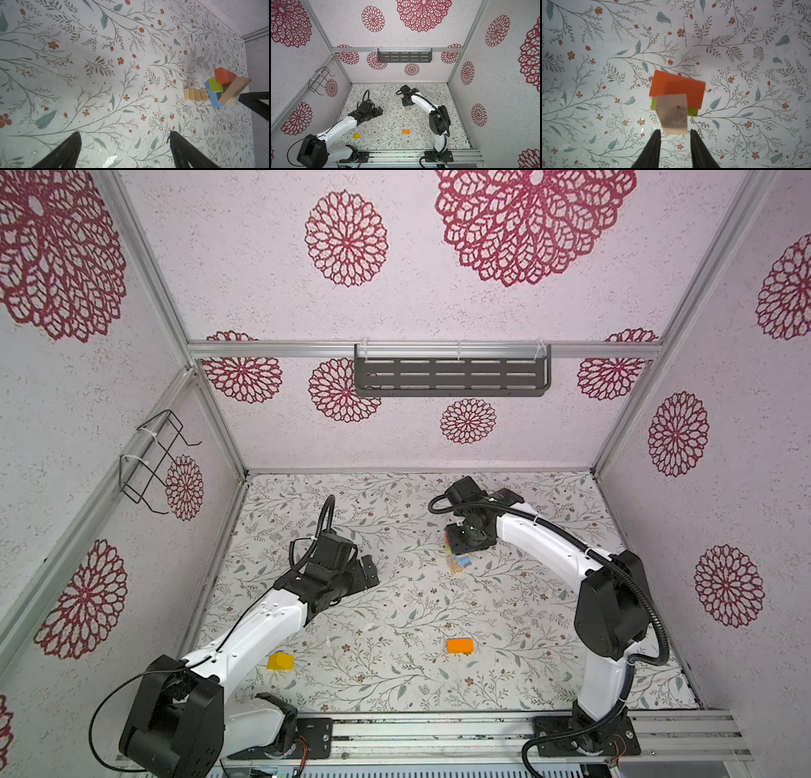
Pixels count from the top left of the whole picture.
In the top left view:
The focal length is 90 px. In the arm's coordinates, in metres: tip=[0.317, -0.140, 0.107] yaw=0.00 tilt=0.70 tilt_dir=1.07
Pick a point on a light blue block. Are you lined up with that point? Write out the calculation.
Light blue block: pixel (215, 101)
Going straight down, the gripper lands at: (105, 117)
Offset right in the image ≈ 0.242 m
Offset up in the image ≈ 0.026 m
Image right, in the arm's axes = (cos(yaw), sin(yaw)) = (cos(0.00), sin(0.00)) = (1.000, 0.000)
Image up, in the arm's axes = (-sin(yaw), cos(yaw)) = (0.000, 1.000)
Move = offset right × image right + offset up × image up = 0.242 × (1.000, 0.000) + 0.026 × (0.000, 1.000) = (0.242, 0.026) m
Goal = tip + move = (0.317, -0.140) + (0.242, 0.026) = (0.559, -0.114) m
Distance to move = √(0.242² + 0.026²) = 0.243 m
Lined up (within 0.02 m)? 0.243 ≥ 0.02, so no
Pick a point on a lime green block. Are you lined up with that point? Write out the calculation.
Lime green block: pixel (215, 87)
Going straight down, the gripper lands at: (105, 117)
Offset right in the image ≈ 0.227 m
Offset up in the image ≈ 0.057 m
Image right, in the arm's axes = (cos(yaw), sin(yaw)) = (cos(0.00), sin(0.00)) = (1.000, 0.000)
Image up, in the arm's axes = (-sin(yaw), cos(yaw)) = (0.000, 1.000)
Move = offset right × image right + offset up × image up = 0.227 × (1.000, 0.000) + 0.057 × (0.000, 1.000) = (0.227, 0.057) m
Goal = tip + move = (0.317, -0.140) + (0.227, 0.057) = (0.544, -0.083) m
Distance to move = √(0.227² + 0.057²) = 0.234 m
Lined up (within 0.02 m)? 0.234 ≥ 0.02, so no
